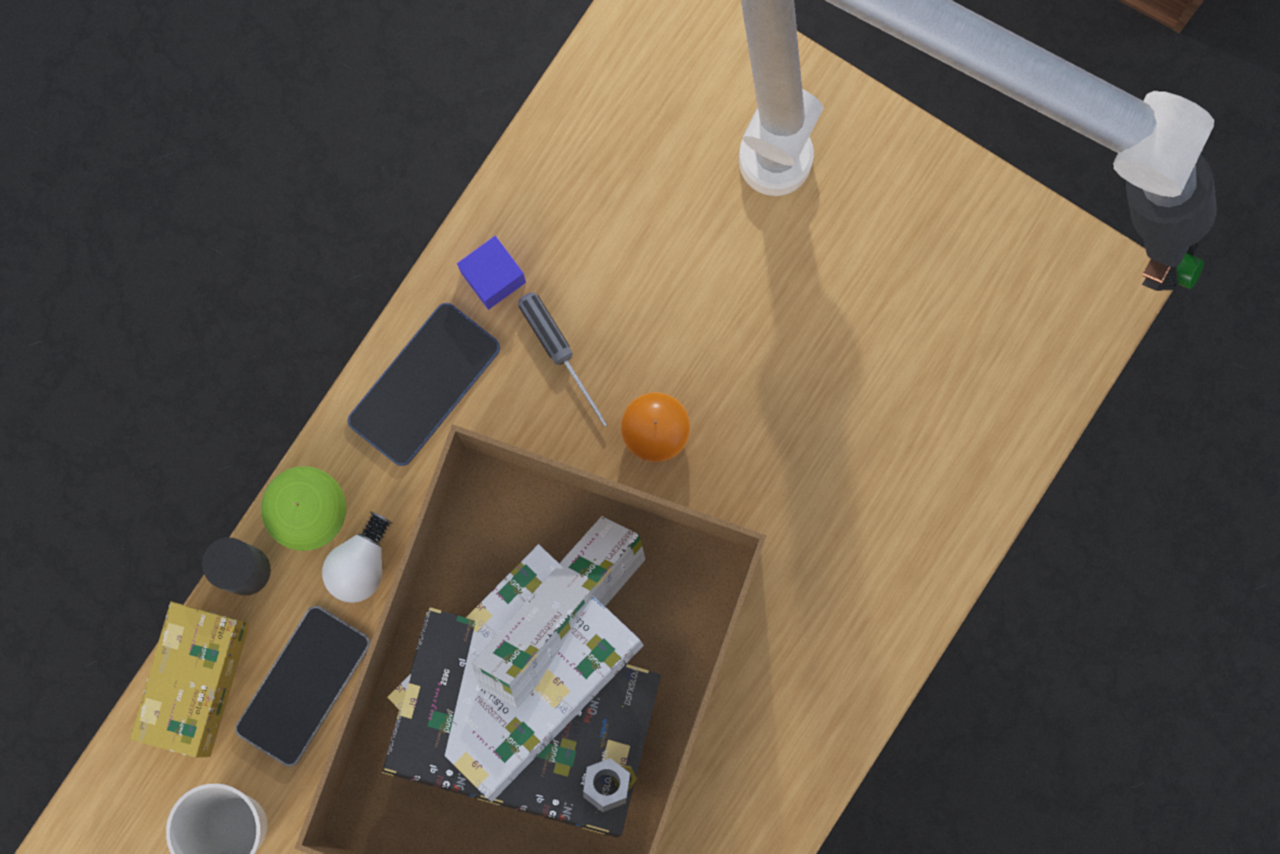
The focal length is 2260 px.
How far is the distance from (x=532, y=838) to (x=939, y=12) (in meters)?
0.890

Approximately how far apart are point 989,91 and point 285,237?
0.904 metres

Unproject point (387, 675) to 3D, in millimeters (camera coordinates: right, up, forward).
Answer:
(-237, -233, 2125)

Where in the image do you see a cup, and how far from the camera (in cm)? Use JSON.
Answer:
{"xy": [216, 822], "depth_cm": 210.7}

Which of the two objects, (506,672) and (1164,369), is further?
(1164,369)

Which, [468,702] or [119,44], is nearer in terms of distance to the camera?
[468,702]

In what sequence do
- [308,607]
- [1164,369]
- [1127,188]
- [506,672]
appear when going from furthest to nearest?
[1164,369], [308,607], [506,672], [1127,188]

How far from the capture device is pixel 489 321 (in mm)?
2173

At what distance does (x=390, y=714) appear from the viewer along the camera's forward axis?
2120mm

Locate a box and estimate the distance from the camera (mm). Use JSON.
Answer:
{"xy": [189, 681], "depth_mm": 2059}

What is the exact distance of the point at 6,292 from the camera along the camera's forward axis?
2828mm

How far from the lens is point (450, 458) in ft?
6.794

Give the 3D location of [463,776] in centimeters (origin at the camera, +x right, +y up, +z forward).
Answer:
(-15.8, -31.2, 202.4)

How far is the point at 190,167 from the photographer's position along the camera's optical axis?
112.15 inches

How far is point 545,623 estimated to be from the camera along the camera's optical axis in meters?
2.028

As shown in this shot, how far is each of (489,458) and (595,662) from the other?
0.792 ft

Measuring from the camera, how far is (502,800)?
202.6 centimetres

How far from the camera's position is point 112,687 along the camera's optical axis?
9.059 ft

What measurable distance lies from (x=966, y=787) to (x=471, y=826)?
33.11 inches
